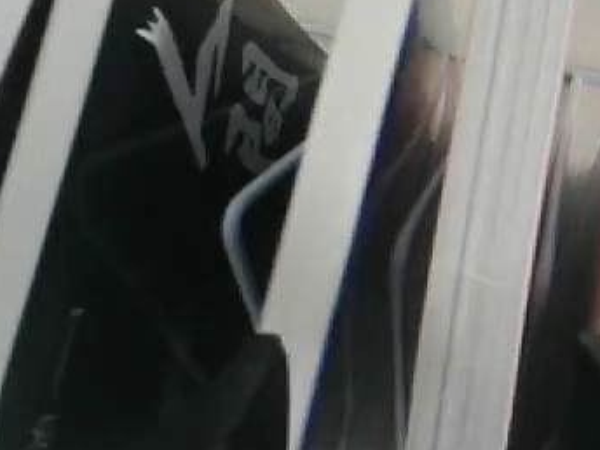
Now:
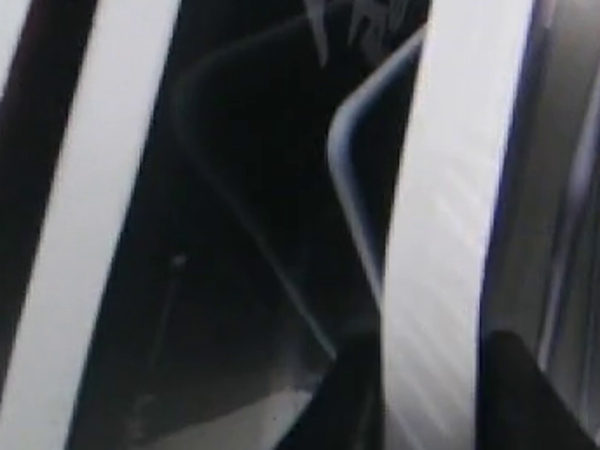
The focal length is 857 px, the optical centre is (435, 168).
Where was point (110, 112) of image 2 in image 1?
[30, 203]
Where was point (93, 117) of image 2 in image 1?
[16, 207]
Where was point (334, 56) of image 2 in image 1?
[212, 161]
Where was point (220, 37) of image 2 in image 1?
[117, 148]
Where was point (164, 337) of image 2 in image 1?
[63, 380]
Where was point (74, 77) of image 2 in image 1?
[1, 178]
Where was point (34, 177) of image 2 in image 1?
out of view
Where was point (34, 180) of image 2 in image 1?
out of view
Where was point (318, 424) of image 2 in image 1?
on the gripper
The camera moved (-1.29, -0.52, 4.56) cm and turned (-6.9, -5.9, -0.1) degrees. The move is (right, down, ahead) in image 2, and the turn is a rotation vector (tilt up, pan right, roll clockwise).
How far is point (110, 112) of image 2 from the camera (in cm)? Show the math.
In image 1: (30, 203)
Lens distortion: small
Corrected for the turn = (30, 203) rotated by (6.9, 5.9, 0.1) degrees = (133, 100)
Disparity in x = 133 - 110 = 23 px
Pixels from centre = 133 - 435 = -302 px
Depth = (focal length * move right - pixels from centre * move ahead) / disparity = (857 * (-1.29) - (-302) * 4.56) / 23 = (-1105.53 - (-1377.12)) / 23 = 271.59 / 23 = 11.8 cm
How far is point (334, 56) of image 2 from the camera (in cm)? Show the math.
In image 1: (212, 161)
Lens distortion: small
Corrected for the turn = (212, 161) rotated by (6.9, 5.9, 0.1) degrees = (303, 58)
Disparity in x = 303 - 334 = -31 px
Pixels from centre = 303 - 435 = -132 px
Depth = (focal length * move right - pixels from centre * move ahead) / disparity = (857 * (-1.29) - (-132) * 4.56) / (-31) = (-1105.53 - (-601.92)) / (-31) = -503.61 / (-31) = 16.2 cm
